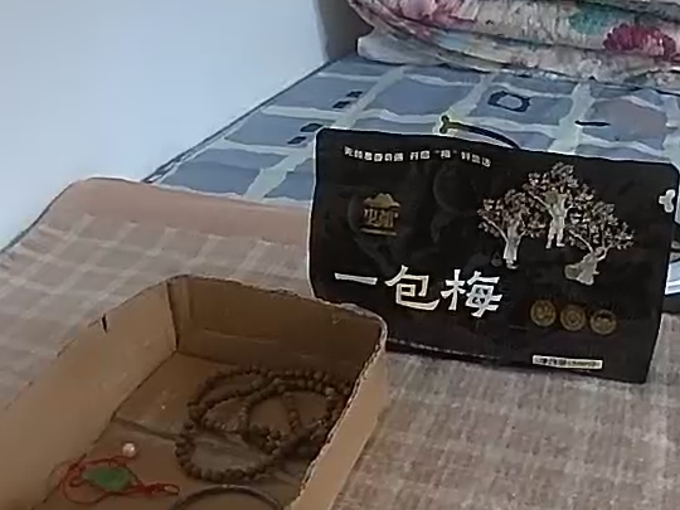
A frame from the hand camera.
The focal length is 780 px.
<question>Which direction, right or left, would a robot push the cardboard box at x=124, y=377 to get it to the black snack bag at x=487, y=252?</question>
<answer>right</answer>
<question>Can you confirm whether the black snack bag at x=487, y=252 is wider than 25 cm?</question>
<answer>No.</answer>
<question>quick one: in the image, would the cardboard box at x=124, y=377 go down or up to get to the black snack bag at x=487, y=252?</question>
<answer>up</answer>
